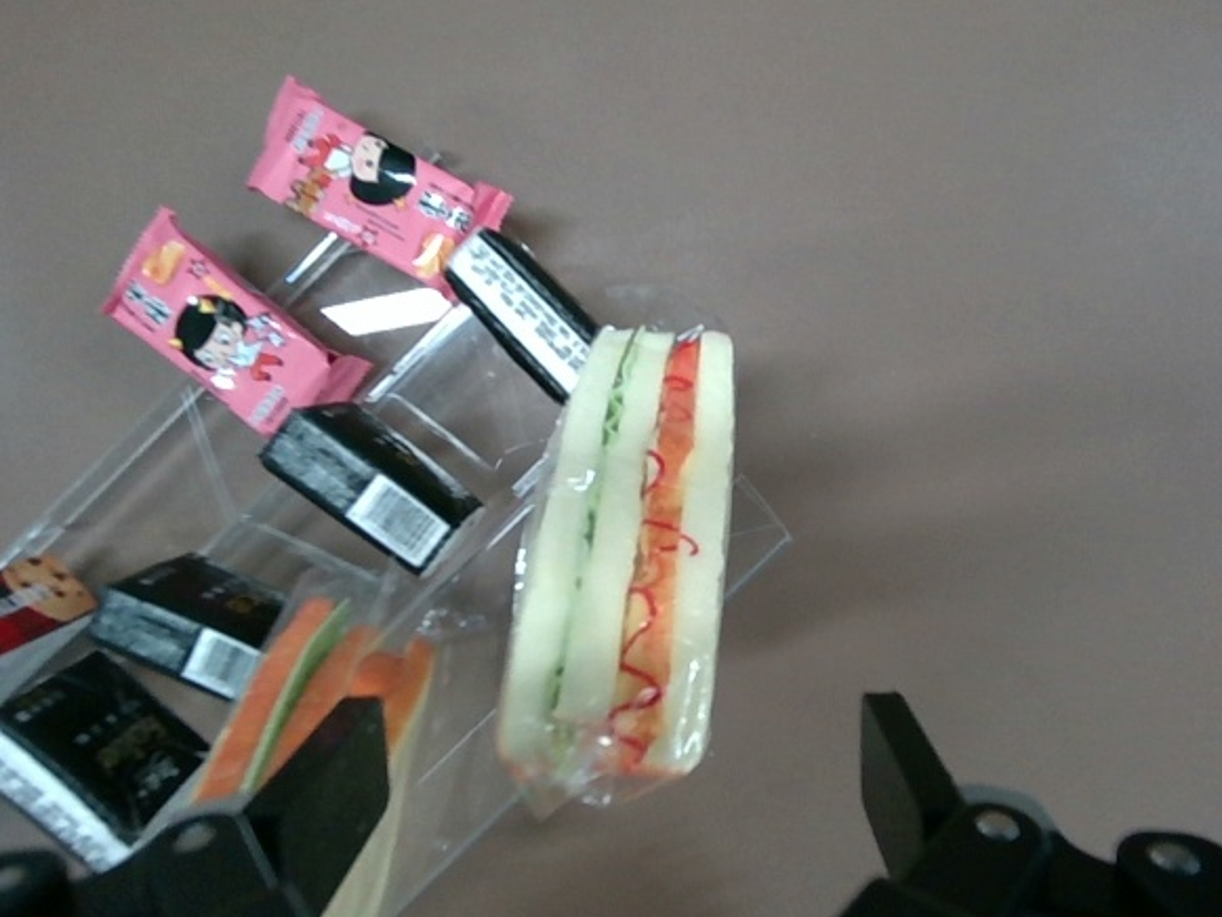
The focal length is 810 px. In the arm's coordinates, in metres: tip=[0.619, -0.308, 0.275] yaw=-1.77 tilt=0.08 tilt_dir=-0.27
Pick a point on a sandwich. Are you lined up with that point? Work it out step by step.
Sandwich: at (621, 549)
Where the gripper would land: (644, 625)
Error right in the picture: about -0.007 m
Error up in the picture: about 0.016 m
Picture right, in the arm's axes = (cos(yaw), sin(yaw)) = (cos(-1.77), sin(-1.77)) = (-0.198, -0.980)
Picture up, in the arm's axes = (-sin(yaw), cos(yaw)) = (0.980, -0.198)
Move = error right * picture right + error up * picture up = -0.007 * (-0.198, -0.980) + 0.016 * (0.980, -0.198) = (0.017, 0.004) m
Goal = tip + move = (0.619, -0.308) + (0.017, 0.004) = (0.636, -0.304) m
Distance to move = sqrt(0.017^2 + 0.004^2) = 0.017 m
Lined up (within 0.02 m)? 0.017 < 0.02, so yes
